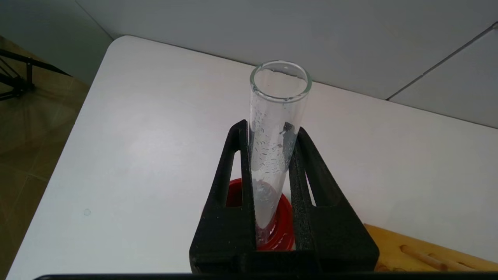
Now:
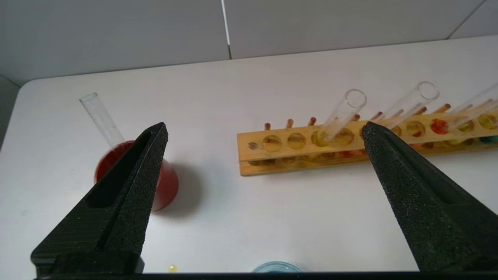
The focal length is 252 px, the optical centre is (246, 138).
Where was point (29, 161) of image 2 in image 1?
[104, 148]
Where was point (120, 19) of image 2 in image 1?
[281, 17]
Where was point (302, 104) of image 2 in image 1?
[468, 208]
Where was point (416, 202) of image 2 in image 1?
on the gripper
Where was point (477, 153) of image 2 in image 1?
out of view
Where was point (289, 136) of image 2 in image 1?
out of view
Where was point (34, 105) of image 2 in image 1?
[122, 73]
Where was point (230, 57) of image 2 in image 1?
[387, 97]
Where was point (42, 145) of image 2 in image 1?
[122, 132]
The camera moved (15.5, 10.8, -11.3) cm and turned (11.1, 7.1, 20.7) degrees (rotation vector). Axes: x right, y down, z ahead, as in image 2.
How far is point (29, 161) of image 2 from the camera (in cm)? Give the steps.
Same point in image 1: (104, 148)
Lens distortion: small
With the camera's turn undone = (104, 148) rotated by (-11.1, -7.1, -20.7) degrees = (76, 263)
Parallax in y = 263 - 161 = 102 px
Pixels from centre = 263 - 138 = 125 px
Depth = (focal length * move down - pixels from centre * move ahead) / parallax = (252 * 10.8 - 125 * (-11.3)) / 102 = (2721.6 - (-1412.5)) / 102 = 4134.1 / 102 = 40.5 cm
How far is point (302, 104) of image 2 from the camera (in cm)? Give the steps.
Same point in image 1: (468, 208)
Lens distortion: small
With the camera's turn undone = (468, 208) rotated by (-11.1, -7.1, -20.7) degrees = (443, 177)
Parallax in x = 443 - 302 = 141 px
Pixels from centre = 443 - 246 = 197 px
Depth = (focal length * move right - pixels from centre * move ahead) / parallax = (252 * 15.5 - 197 * (-11.3)) / 141 = (3906 - (-2226.1)) / 141 = 6132.1 / 141 = 43.5 cm
